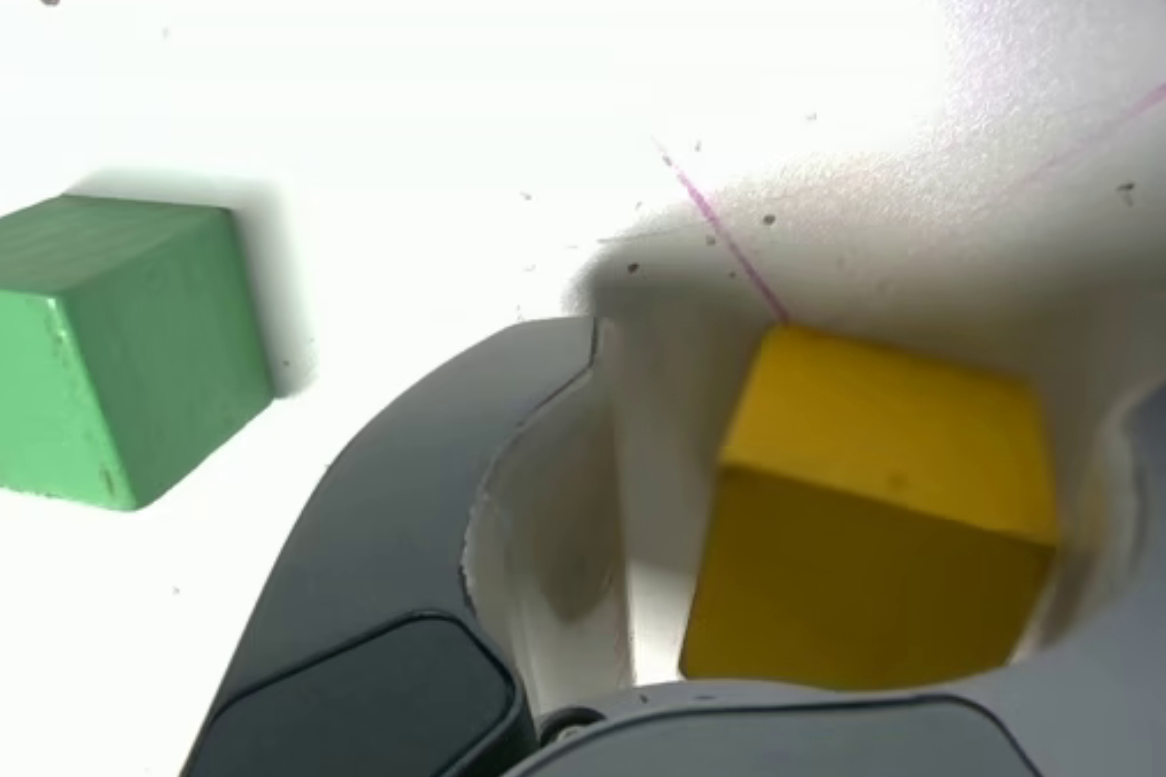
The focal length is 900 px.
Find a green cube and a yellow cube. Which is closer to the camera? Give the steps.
Green cube: pixel (79, 341), depth ≈ 13.4 cm
Yellow cube: pixel (881, 536), depth ≈ 10.7 cm
Comparison: 10.7 < 13.4
Closer to the camera: yellow cube
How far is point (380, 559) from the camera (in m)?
0.080
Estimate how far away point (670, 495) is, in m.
0.162
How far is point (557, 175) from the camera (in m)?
0.138
